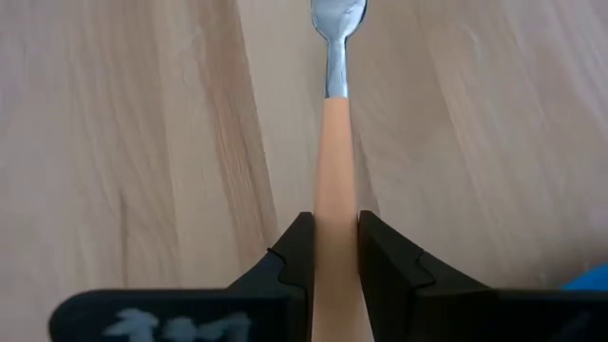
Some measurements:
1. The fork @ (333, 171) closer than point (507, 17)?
yep
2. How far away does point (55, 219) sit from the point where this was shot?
6 in
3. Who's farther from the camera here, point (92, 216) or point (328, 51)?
point (92, 216)
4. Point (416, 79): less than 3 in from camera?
nope
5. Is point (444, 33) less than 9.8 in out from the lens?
yep
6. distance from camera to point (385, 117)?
6 in
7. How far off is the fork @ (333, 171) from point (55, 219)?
5 in
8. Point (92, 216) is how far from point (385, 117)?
6 in
